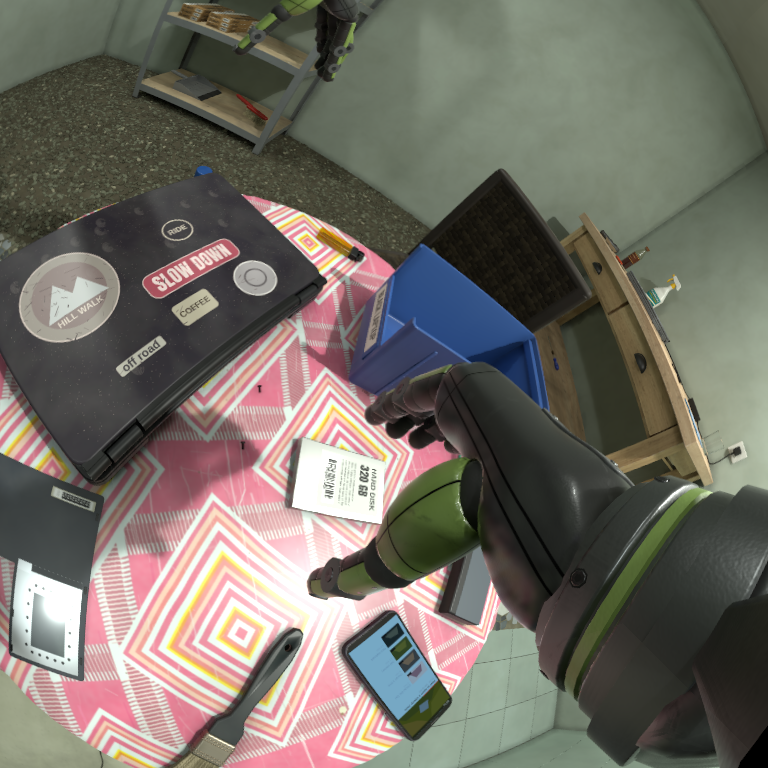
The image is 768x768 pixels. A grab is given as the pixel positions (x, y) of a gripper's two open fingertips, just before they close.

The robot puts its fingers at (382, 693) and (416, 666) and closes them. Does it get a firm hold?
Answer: No

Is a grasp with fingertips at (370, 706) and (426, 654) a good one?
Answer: Yes

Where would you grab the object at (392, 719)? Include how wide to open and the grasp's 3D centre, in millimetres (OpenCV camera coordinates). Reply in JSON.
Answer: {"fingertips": [[369, 707], [427, 654]], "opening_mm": 90, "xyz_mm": [16, 303, 273]}

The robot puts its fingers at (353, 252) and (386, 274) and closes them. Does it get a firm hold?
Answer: No

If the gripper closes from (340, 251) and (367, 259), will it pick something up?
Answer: Yes

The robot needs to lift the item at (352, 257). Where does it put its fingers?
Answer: [[337, 245], [371, 267]]

